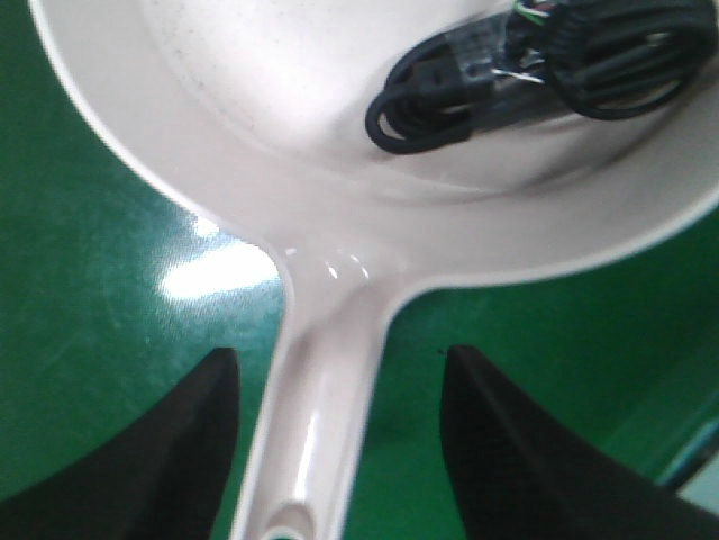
Depth estimate for pixel 349,17, please. Measure in millimeters.
199 millimeters
Distance, pixel 349,17 to pixel 137,468 (millimeters)?
169 millimeters
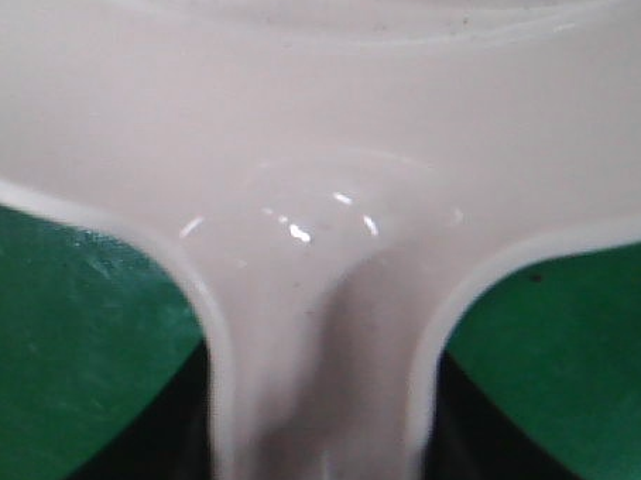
Depth estimate for pixel 14,411, please. Measure in millimeters.
191 millimeters
Distance, pixel 328,236 to pixel 16,477 (millimeters)?
144 millimeters
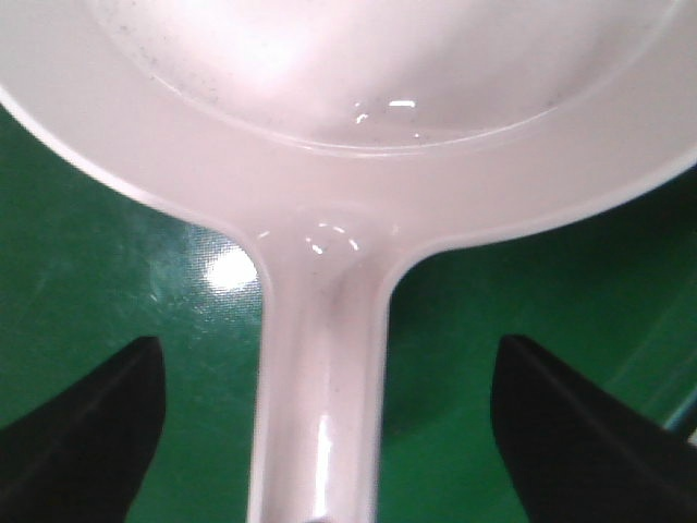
Depth estimate for pixel 664,377, please. Measure in millimeters.
189 millimeters
Distance, pixel 547,29 to pixel 576,290 (millimeters)?
85 millimeters
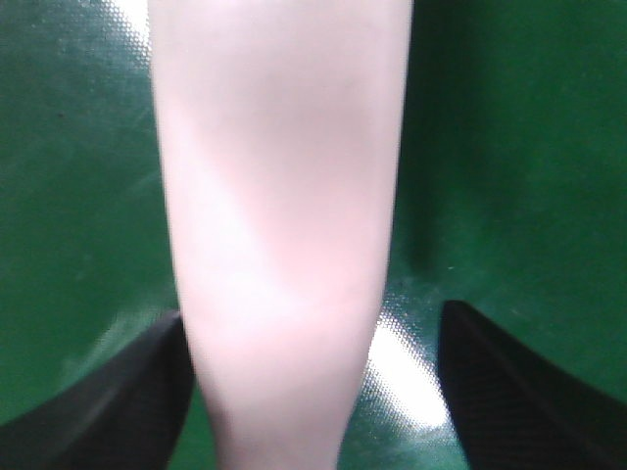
Depth estimate for pixel 79,226, please. Measure in millimeters.
147 millimeters
Distance, pixel 110,154 to pixel 180,97 (millimeters)?
70 millimeters
